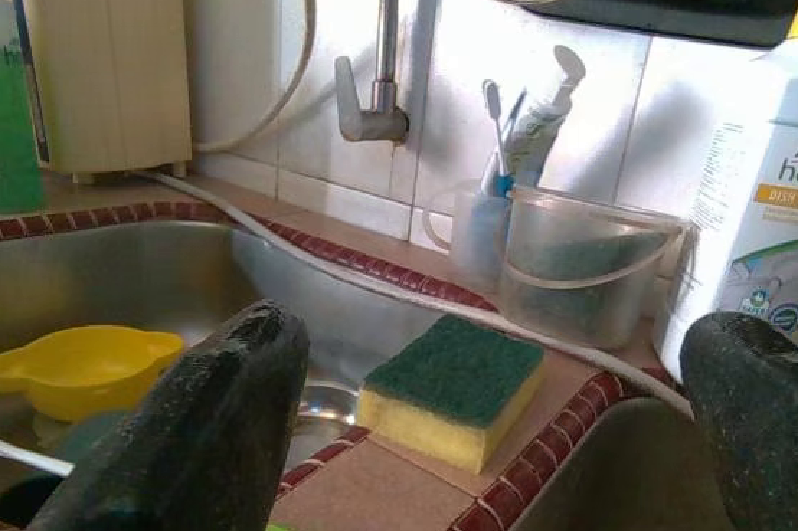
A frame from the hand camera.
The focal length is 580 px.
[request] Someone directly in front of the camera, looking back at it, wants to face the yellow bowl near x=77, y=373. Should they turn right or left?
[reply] right
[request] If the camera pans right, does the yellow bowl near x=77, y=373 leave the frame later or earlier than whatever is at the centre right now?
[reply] earlier
